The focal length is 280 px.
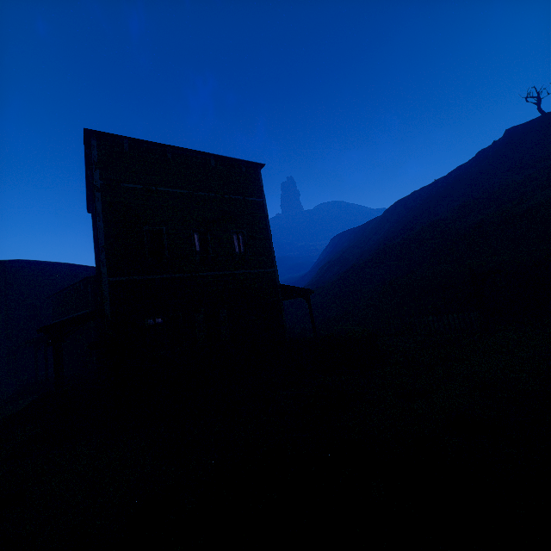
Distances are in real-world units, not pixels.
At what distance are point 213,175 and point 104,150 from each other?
185 inches

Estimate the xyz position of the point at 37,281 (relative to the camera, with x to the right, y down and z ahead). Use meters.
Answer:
(-22.51, 0.61, 26.05)

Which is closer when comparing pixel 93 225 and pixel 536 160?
pixel 93 225

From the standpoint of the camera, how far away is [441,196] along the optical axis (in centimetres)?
3909

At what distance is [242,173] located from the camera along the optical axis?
15.1m

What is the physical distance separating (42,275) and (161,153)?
22.7 m

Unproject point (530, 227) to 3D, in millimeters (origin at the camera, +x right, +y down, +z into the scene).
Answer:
(15838, -2965, 17094)

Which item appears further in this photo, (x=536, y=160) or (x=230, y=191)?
(x=536, y=160)

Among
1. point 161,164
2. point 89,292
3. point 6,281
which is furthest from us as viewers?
point 6,281

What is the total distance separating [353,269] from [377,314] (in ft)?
50.8

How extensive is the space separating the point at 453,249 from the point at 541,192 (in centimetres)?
725

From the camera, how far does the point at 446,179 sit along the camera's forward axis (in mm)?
44719

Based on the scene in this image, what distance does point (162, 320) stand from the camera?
1151cm

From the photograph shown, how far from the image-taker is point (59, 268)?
27969mm

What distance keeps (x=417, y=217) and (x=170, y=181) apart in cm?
3582

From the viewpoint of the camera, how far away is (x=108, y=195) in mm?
11188

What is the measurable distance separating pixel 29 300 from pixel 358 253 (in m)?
46.3

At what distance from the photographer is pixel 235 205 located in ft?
47.3

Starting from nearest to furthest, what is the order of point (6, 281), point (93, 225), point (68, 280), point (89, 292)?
point (93, 225) → point (89, 292) → point (6, 281) → point (68, 280)

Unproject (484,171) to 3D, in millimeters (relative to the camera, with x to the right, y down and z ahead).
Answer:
(26713, -13274, 35250)

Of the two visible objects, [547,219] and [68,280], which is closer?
[547,219]

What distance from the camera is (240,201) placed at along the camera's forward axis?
48.0 ft

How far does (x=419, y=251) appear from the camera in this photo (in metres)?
25.3
